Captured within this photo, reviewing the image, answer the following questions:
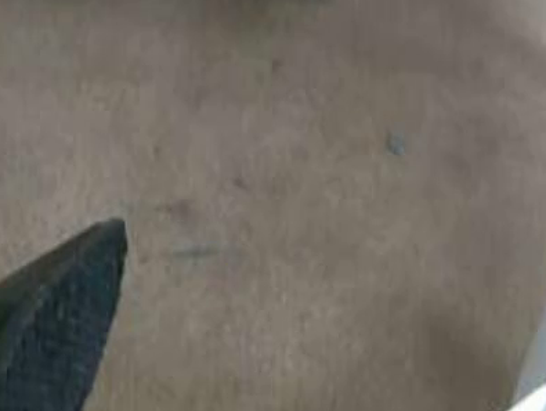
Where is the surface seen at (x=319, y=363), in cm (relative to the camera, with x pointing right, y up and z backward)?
(4.6, -11.5, -64.2)

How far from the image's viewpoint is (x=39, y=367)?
0.088 m

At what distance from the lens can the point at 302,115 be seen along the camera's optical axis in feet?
2.837

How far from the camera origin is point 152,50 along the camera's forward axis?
3.039 ft

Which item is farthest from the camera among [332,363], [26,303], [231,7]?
[231,7]

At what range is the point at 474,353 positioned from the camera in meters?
0.652

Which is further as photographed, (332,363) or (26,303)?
(332,363)

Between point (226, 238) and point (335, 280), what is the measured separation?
124 mm

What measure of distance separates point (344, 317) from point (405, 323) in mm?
63

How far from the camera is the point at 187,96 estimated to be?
87.6 centimetres

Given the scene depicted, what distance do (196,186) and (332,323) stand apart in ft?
0.696

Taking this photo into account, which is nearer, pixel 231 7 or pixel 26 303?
pixel 26 303

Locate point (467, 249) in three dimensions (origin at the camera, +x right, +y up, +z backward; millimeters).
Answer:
(221, -38, -737)

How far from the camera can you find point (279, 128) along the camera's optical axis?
0.848m

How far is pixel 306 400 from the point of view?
61.7 centimetres

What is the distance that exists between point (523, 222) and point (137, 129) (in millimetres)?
471

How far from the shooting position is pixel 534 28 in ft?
3.326

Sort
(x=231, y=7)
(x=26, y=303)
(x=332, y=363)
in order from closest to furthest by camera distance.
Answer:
(x=26, y=303)
(x=332, y=363)
(x=231, y=7)

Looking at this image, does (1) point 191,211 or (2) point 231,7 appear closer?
(1) point 191,211

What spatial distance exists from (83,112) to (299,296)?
342 mm

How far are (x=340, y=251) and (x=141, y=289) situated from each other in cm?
21.1

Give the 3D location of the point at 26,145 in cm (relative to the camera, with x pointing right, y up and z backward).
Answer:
(-28.5, 5.1, -81.0)

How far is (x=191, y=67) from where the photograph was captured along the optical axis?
2.987 ft
